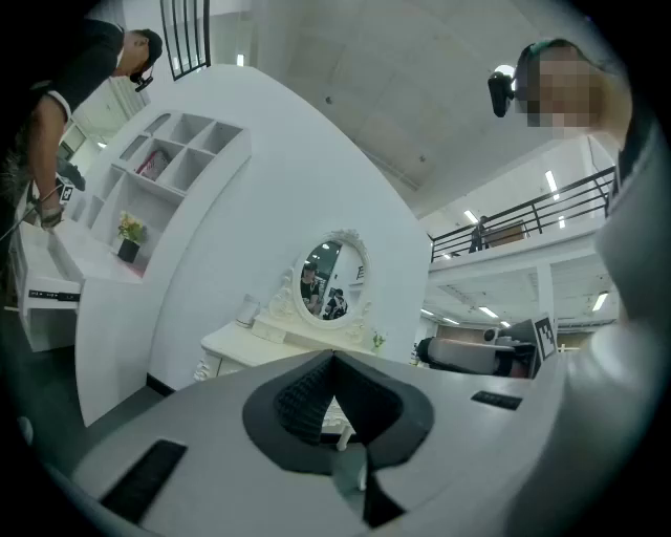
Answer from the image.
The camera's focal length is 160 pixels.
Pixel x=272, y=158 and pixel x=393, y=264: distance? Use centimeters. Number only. 137.4
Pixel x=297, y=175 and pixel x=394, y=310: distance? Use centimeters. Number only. 137.4
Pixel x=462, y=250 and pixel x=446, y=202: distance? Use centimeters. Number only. 167.0
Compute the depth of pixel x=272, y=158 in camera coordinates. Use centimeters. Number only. 111.0
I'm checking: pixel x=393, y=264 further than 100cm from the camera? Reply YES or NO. YES.
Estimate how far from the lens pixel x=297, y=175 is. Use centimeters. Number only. 115.9
